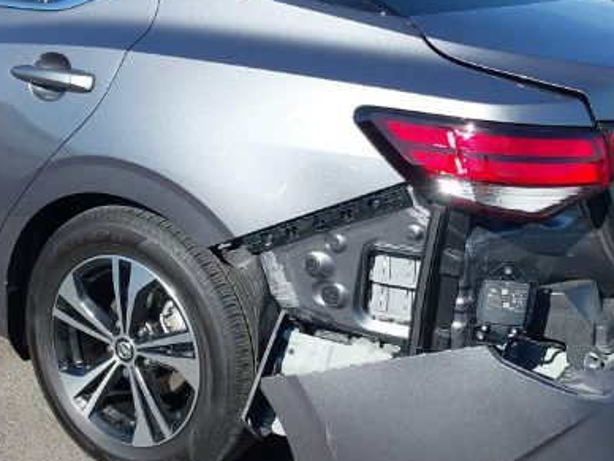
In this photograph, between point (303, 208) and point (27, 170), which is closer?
point (303, 208)

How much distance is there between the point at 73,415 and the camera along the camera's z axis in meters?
3.07

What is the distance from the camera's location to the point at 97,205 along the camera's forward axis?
9.55 feet

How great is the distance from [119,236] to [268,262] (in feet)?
1.42

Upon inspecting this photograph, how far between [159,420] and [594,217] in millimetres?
1216

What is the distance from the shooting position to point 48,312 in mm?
3051

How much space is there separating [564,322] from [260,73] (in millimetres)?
851

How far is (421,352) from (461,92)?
0.54m

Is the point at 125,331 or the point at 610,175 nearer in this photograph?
the point at 610,175

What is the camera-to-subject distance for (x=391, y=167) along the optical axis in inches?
93.1

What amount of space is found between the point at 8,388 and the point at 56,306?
61 centimetres

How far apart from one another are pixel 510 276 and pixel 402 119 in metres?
0.39

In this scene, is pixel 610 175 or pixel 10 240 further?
pixel 10 240

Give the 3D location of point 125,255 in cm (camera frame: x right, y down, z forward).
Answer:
(-46, 6, 281)

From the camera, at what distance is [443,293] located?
2.35 metres

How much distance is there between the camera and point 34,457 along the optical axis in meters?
3.13

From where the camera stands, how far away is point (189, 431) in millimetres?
2819

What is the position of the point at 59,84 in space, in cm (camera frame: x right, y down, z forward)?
(-64, -38, 285)

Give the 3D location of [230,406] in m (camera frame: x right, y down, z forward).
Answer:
(-0.19, 0.42, 2.71)

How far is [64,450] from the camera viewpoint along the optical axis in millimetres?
3174

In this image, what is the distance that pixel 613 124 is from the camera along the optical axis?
7.87 ft
